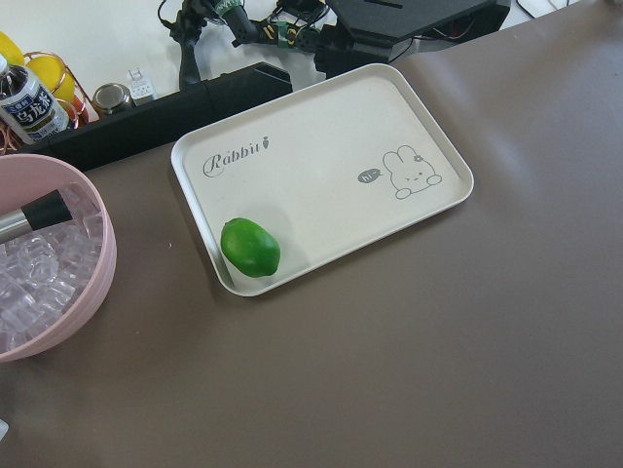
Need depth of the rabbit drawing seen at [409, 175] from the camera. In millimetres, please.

530

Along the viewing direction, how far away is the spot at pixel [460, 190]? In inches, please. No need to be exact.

20

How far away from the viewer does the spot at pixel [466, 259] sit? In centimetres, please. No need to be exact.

49

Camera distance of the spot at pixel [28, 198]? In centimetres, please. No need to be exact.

46

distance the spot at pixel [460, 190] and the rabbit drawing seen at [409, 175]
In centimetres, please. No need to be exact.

6

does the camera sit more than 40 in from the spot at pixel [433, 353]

No

